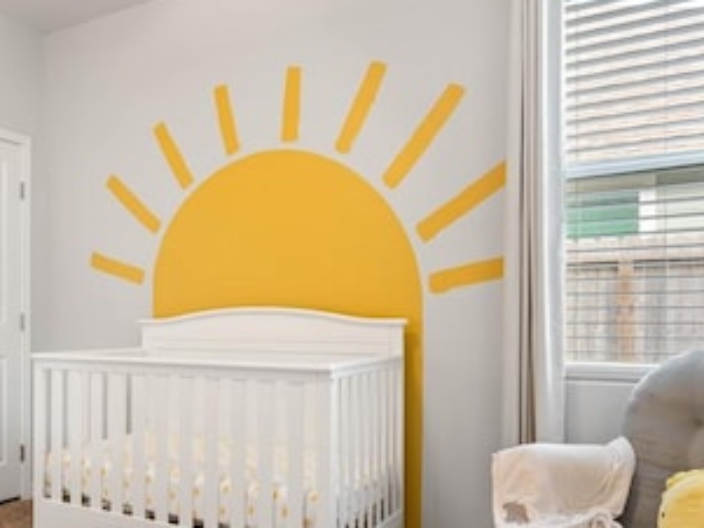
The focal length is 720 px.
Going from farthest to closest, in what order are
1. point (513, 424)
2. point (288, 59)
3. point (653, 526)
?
point (288, 59), point (513, 424), point (653, 526)

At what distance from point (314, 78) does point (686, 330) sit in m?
1.68

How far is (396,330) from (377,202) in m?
0.53

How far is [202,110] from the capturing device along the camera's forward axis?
3.33 m

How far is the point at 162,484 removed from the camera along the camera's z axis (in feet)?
7.70

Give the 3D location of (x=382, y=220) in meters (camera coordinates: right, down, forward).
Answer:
(0.10, -0.17, 2.96)

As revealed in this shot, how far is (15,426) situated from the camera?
11.3 ft

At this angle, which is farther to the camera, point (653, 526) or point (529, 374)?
point (529, 374)

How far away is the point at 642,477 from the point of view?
7.29ft

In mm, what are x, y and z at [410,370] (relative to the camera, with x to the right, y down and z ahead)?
(211, 419, 2867)

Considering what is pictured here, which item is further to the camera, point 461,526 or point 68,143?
point 68,143

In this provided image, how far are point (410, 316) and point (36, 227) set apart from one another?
82.0 inches

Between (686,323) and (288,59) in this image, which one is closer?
(686,323)

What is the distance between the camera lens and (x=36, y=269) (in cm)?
362

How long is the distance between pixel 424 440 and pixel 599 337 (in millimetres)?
722

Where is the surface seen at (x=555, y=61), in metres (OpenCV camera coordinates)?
(0.66, -0.67, 2.65)

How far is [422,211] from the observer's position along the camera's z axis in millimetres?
2900

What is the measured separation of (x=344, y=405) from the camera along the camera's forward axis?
2250 millimetres

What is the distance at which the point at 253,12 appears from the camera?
326cm

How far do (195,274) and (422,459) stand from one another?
1305 mm

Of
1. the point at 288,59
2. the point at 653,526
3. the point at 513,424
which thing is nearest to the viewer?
the point at 653,526

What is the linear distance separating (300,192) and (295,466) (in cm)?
133

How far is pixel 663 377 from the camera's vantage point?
232 centimetres
